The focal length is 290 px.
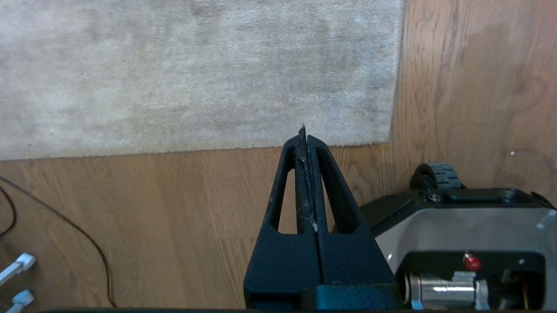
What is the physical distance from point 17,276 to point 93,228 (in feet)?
1.258

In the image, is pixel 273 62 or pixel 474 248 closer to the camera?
pixel 474 248

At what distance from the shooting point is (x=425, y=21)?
0.628 metres

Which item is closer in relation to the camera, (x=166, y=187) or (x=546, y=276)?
(x=546, y=276)

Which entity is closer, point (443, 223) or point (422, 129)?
point (443, 223)

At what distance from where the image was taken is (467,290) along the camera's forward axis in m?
0.621

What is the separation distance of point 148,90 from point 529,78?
896mm

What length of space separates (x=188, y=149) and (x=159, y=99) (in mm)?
143

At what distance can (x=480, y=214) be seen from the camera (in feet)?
1.660

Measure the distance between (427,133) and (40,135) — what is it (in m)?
1.015

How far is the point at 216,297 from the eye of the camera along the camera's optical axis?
0.944m

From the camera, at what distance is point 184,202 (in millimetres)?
825

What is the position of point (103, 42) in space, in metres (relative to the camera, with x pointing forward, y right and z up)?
(0.679, -0.411, 0.269)

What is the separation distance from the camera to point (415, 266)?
557 mm

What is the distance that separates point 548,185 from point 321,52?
0.690 meters

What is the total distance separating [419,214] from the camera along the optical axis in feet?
1.683

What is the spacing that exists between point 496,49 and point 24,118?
117.1cm

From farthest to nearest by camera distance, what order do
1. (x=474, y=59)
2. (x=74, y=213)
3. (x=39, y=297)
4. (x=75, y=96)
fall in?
1. (x=39, y=297)
2. (x=74, y=213)
3. (x=75, y=96)
4. (x=474, y=59)

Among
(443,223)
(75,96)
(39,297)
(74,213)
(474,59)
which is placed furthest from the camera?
(39,297)

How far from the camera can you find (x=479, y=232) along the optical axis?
51.9 cm

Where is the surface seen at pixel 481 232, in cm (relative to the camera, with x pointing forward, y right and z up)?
(51.9, 37.0, -13.9)

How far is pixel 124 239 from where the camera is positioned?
0.890 meters

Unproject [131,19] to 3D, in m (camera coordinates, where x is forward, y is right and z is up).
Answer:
(0.656, -0.333, 0.311)
